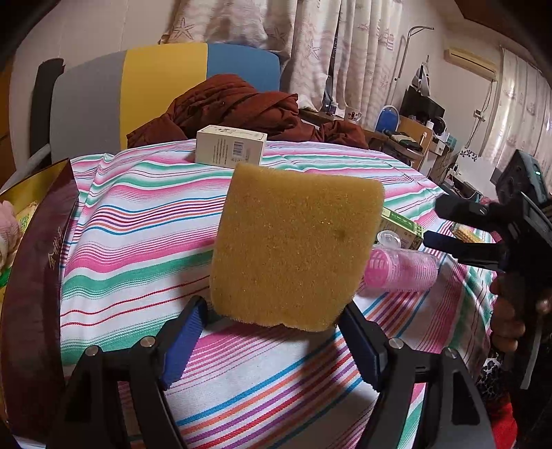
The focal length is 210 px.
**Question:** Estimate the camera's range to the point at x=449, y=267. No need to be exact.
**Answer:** The point at x=449, y=267 sits about 19 cm away.

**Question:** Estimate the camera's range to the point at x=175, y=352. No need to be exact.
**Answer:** The point at x=175, y=352 sits about 7 cm away.

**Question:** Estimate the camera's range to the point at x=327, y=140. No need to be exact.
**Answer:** The point at x=327, y=140 sits about 59 cm away.

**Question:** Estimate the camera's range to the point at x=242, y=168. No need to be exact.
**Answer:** The point at x=242, y=168 sits about 9 cm away.

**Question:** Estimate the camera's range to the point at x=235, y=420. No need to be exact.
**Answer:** The point at x=235, y=420 sits about 7 cm away.

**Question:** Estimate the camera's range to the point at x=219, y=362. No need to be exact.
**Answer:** The point at x=219, y=362 sits about 9 cm away.

